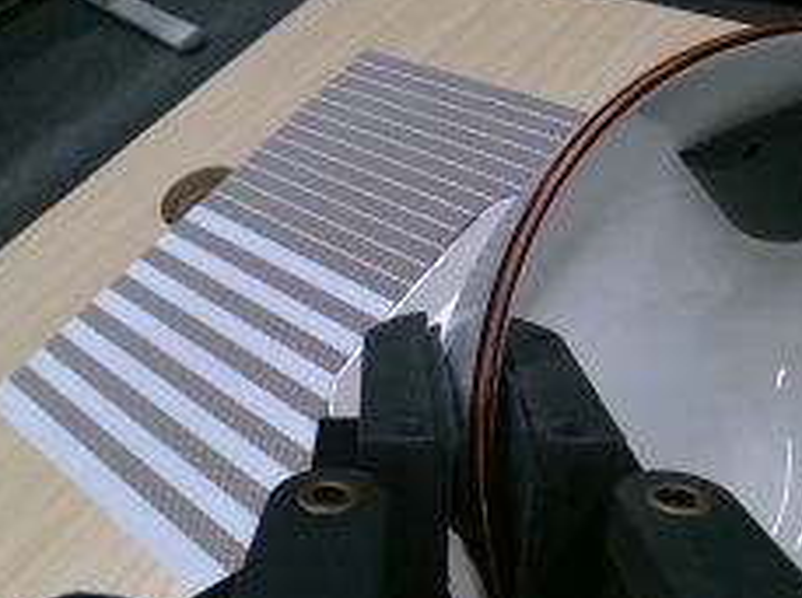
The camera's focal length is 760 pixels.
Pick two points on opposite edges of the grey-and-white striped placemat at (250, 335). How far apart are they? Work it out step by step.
Real span ~ 29.9 cm
Edges: (95, 501), (486, 86)
Span in the image = sqrt((486 - 95)**2 + (501 - 86)**2) = 570 px
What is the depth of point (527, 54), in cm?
44.1
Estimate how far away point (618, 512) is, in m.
0.07
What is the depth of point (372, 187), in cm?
40.2
